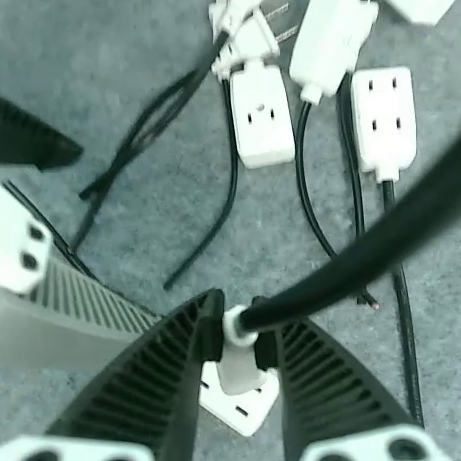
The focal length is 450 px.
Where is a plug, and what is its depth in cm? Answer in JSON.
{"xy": [382, 91], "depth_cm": 23.3}
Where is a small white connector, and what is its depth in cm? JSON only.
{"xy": [337, 23], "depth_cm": 23.0}
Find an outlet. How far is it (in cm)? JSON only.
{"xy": [244, 411], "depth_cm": 20.6}
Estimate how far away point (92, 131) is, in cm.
26.5
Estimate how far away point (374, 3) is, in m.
0.265
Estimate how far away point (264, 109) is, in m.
0.237
